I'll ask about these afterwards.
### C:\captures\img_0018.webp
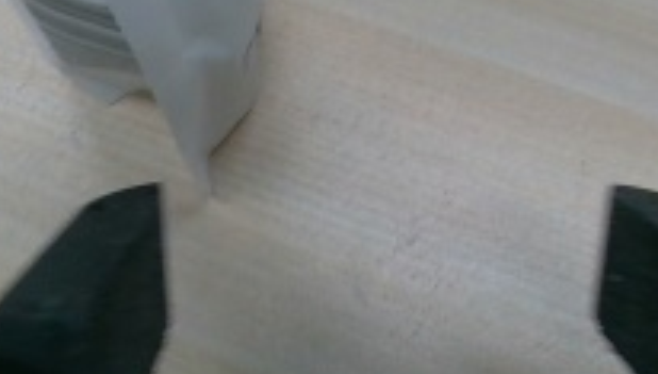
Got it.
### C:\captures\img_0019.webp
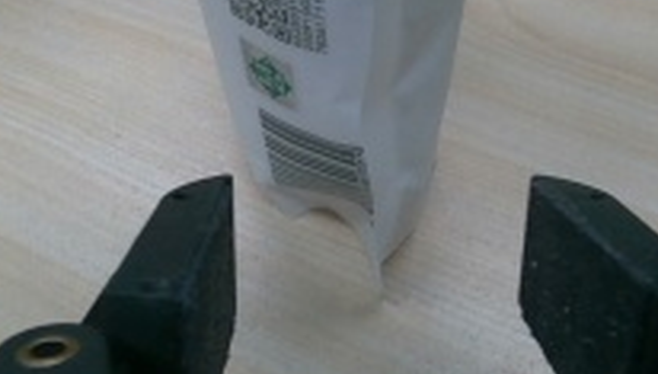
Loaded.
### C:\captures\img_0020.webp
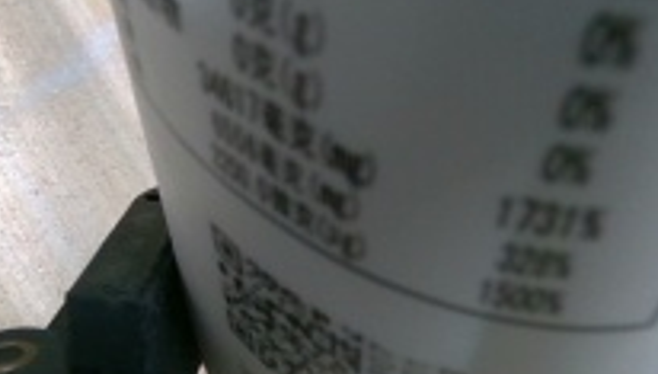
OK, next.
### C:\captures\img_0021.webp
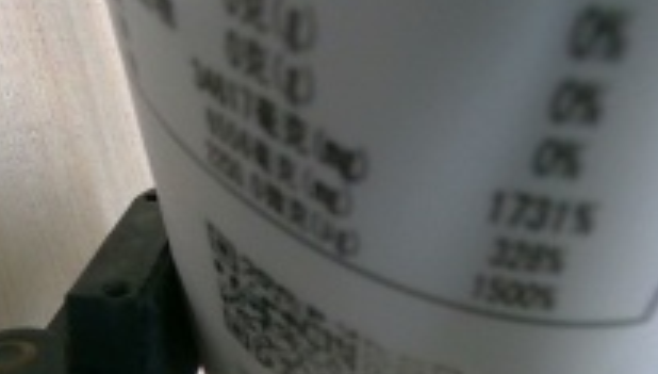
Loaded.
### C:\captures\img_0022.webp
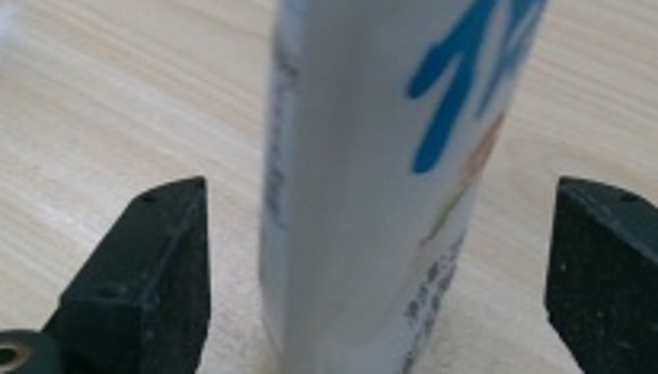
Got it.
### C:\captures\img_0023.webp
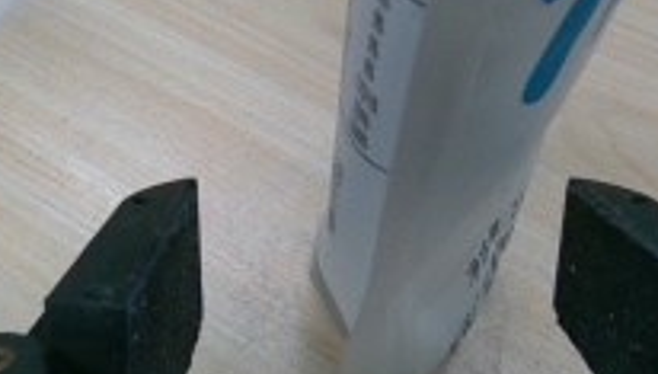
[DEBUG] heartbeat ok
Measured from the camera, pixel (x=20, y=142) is 19 centimeters away.
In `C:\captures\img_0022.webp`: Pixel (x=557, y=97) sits 24 centimeters from the camera.
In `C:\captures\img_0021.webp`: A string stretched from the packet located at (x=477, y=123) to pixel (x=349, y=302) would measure 2 centimeters.
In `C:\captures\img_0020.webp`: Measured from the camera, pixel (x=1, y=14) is 18 centimeters away.
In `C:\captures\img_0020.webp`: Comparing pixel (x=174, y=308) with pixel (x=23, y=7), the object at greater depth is pixel (x=23, y=7).
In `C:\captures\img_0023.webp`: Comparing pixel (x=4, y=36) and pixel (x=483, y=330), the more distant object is pixel (x=4, y=36).
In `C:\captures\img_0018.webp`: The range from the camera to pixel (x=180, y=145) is 12 centimeters.
